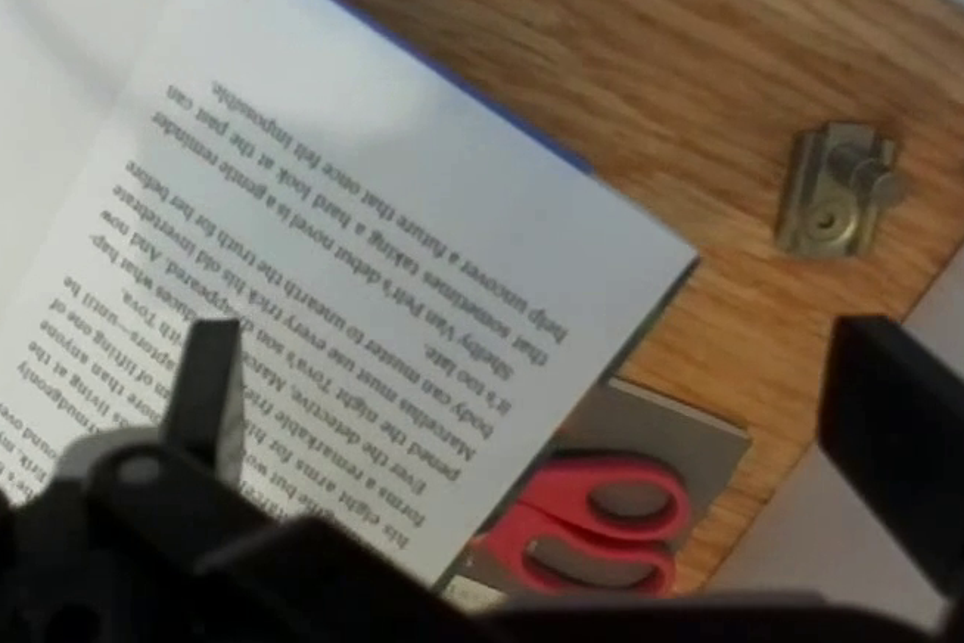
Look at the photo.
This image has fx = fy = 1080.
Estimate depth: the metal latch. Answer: Estimated at 269 millimetres.
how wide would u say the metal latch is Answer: Somewhere near 29 millimetres.
